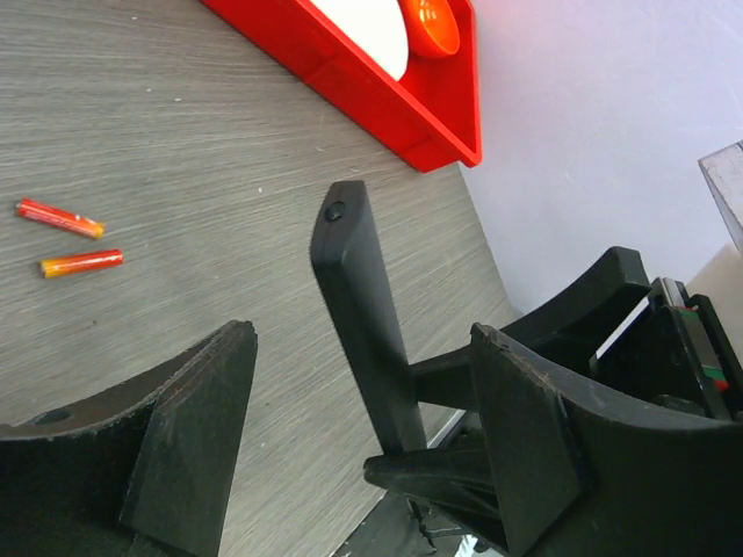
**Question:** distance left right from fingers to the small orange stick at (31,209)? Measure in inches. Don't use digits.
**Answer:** Seven inches left.

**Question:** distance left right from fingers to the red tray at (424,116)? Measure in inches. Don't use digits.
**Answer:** Two inches right.

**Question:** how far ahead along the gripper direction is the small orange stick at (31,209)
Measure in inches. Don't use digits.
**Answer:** Four inches.

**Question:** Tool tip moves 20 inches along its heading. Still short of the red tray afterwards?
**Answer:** No.

